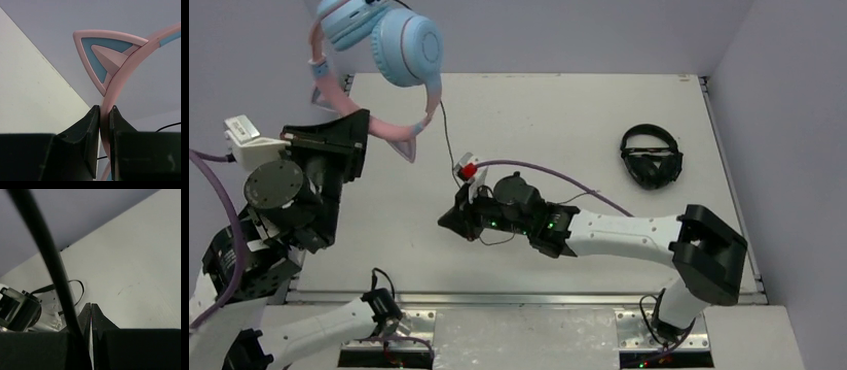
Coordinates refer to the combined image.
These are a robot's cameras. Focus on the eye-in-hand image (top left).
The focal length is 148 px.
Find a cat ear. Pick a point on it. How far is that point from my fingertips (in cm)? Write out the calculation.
Where the fingertips would meet: pixel (104, 108), depth ≈ 14.9 cm
Cat ear: pixel (102, 56), depth ≈ 11.2 cm
Forward = object depth - fingertip depth = 11.2 - 14.9 = -3.7 cm
Right of the fingertips ≈ -0.1 cm
Down from the fingertips ≈ -4.3 cm
Distance = √(forward² + right² + down²) = √((-3.7)² + (-0.1)² + (-4.3)²) = 5.7 cm
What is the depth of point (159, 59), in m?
0.742
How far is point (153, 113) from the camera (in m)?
1.071
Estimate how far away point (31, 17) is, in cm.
63.9
